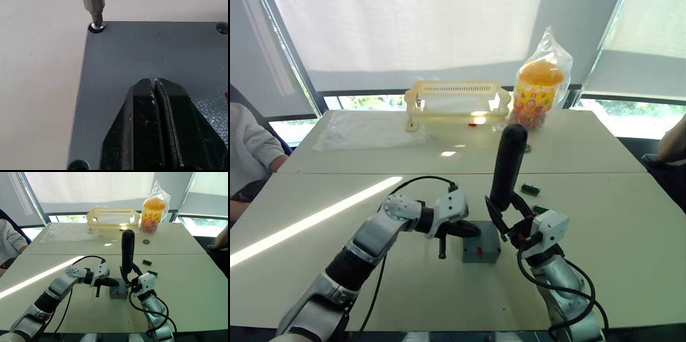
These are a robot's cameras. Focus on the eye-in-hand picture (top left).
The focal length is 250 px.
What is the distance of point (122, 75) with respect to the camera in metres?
0.106

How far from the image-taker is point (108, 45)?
0.114m

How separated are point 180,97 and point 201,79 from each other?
2.8 cm

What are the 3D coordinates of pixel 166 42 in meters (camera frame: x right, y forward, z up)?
(0.024, 0.114, 0.020)

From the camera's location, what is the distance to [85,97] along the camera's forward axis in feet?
0.333

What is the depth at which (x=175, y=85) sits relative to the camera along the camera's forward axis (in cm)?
9.1

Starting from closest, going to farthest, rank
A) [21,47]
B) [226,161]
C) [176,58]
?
[226,161], [176,58], [21,47]

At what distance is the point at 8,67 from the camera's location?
0.186 meters

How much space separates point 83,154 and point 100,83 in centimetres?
2.9

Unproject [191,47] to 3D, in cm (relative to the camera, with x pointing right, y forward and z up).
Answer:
(3.5, 11.3, 1.7)

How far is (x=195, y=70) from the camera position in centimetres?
10.6

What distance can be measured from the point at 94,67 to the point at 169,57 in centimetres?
3.3

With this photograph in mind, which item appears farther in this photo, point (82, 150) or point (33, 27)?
point (33, 27)

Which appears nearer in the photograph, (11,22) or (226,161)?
(226,161)

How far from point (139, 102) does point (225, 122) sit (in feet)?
0.124

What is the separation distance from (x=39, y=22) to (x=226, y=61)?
0.152 meters

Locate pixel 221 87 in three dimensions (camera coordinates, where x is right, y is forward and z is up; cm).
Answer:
(4.5, 10.2, -0.1)

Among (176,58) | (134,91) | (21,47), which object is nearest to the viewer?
(134,91)

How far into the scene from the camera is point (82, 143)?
0.091 m

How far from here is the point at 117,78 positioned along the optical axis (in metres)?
0.105

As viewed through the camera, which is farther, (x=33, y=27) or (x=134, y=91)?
(x=33, y=27)

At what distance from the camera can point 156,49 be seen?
11.2 cm

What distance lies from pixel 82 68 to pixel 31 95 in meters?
0.078
